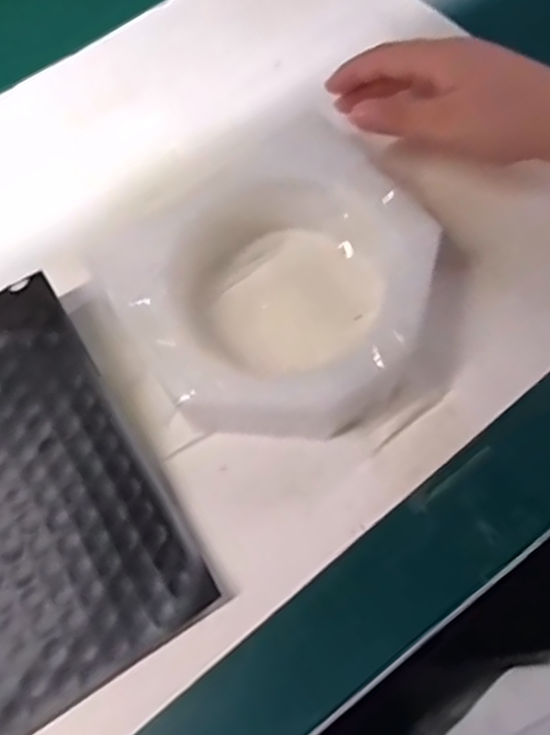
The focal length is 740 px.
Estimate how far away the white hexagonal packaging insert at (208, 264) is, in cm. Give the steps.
Endpoints: (158, 382), (419, 205)
Actual size ≈ 15.2 cm
Apparent size = √((419 − 158)² + (382 − 205)²) = 315 px
Distance from the camera = focal length × actual size / apparent size = 740 × 15.2 / 315 = 35.7 cm
